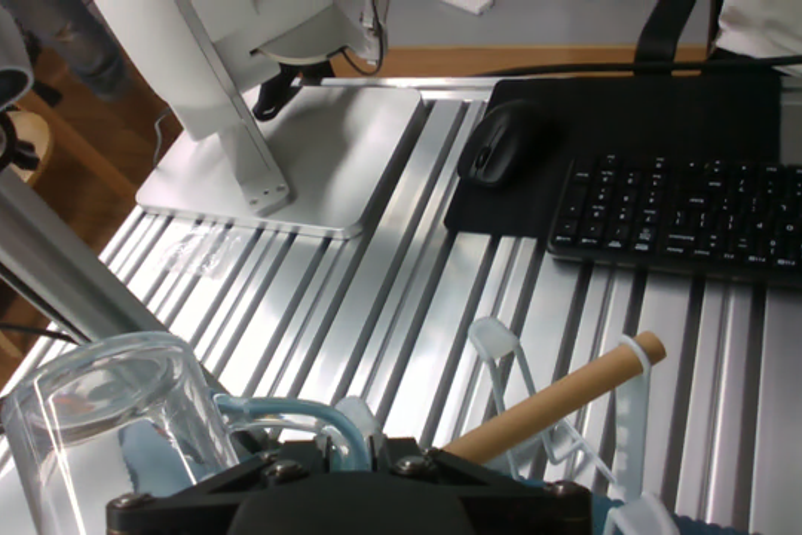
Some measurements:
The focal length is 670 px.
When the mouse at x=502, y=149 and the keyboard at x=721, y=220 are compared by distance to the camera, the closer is the keyboard.
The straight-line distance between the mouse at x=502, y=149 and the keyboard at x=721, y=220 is 18.6 centimetres.
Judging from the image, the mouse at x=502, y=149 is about 9.8 centimetres long.
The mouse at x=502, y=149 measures 6.0 centimetres across.
